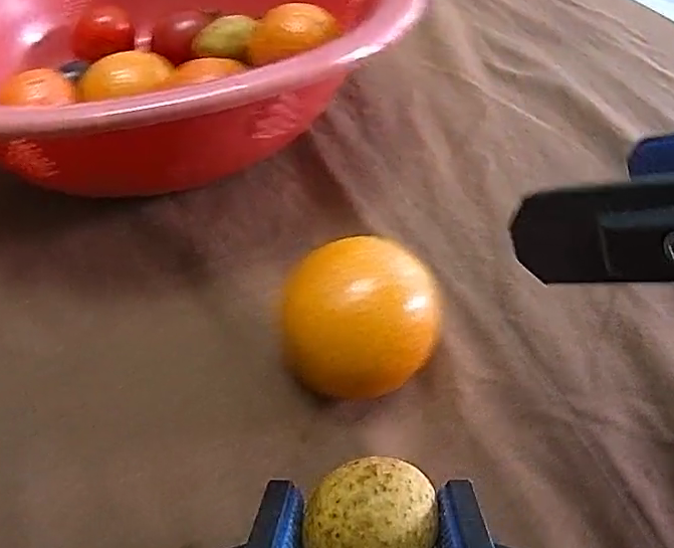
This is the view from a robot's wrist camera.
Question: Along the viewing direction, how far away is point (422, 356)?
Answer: 0.143 m

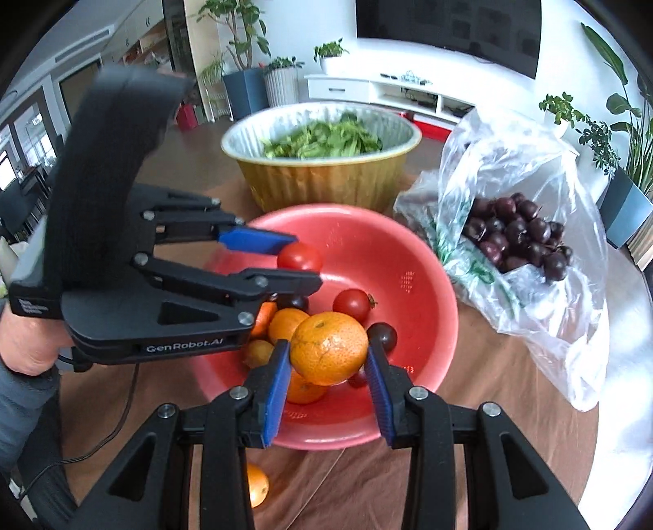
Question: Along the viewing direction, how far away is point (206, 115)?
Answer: 2.007 m

